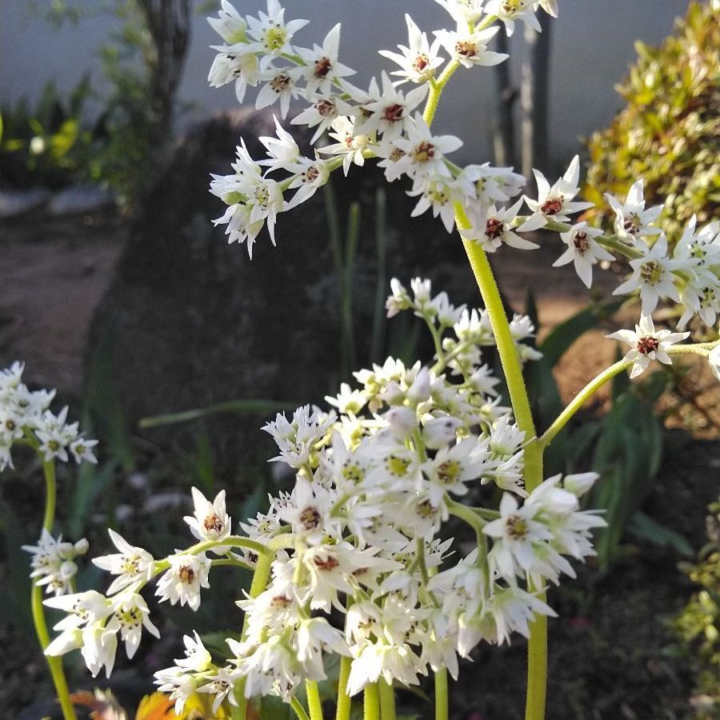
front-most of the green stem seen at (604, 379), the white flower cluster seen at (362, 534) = The white flower cluster.
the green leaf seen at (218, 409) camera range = 564 mm.
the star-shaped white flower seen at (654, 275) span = 16 mm.
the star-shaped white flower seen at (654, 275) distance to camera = 252 mm.
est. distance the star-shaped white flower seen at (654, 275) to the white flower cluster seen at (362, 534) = 83 mm.
